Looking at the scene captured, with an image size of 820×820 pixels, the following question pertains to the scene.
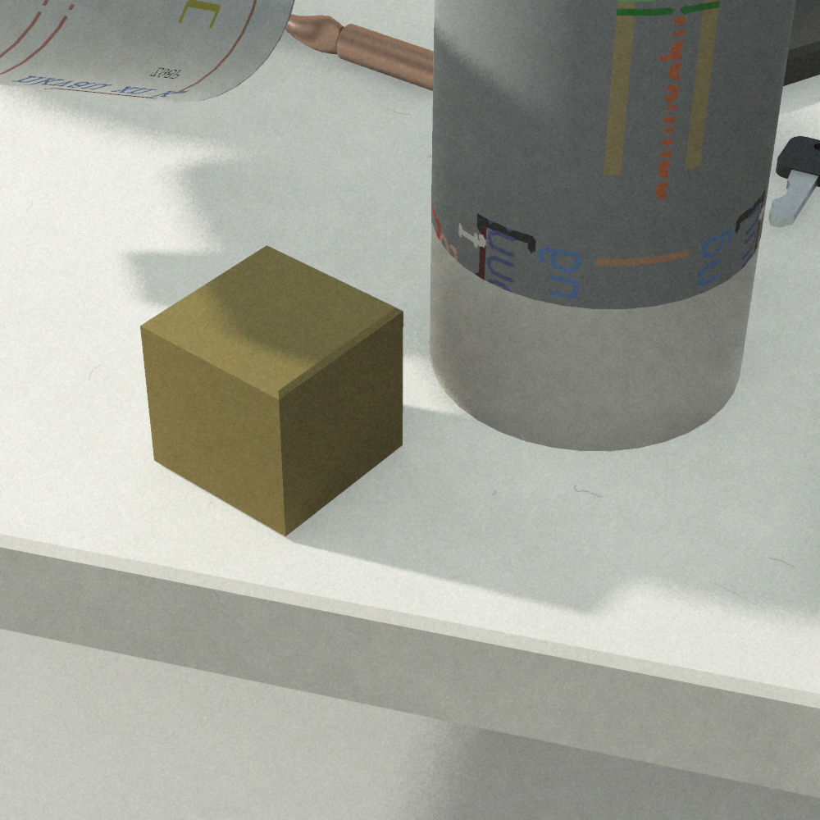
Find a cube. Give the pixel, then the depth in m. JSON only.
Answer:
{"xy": [275, 387], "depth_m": 0.380}

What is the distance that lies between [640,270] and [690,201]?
1.8cm

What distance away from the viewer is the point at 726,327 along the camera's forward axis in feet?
1.38

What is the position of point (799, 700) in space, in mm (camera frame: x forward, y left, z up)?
(370, -77, -58)

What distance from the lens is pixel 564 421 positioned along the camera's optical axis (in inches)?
16.64

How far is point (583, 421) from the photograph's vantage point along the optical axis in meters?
0.42

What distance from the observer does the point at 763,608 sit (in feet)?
1.27

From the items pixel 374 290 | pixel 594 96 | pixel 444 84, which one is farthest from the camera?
pixel 374 290

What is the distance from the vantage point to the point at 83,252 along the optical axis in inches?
19.25

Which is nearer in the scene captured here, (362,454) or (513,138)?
(513,138)

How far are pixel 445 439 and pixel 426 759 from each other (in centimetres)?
109.3

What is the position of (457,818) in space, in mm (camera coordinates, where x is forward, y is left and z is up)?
(1442, -37, -316)

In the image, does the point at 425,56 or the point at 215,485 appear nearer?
the point at 215,485

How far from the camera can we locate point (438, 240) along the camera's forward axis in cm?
42.4

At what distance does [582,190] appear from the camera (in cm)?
38.4

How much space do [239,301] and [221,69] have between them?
0.08m

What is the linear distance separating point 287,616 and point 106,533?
0.147 feet

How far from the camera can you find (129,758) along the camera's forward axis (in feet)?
4.88
